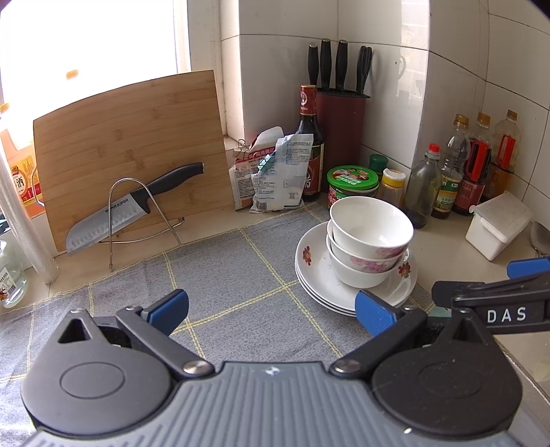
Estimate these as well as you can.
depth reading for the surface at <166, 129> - 0.38 metres
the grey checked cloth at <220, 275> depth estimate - 0.39 metres
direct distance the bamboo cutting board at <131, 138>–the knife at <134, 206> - 0.12 metres
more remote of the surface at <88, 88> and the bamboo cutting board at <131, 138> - the surface at <88, 88>
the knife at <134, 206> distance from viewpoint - 0.38 metres
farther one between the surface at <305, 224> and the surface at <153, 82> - the surface at <305, 224>
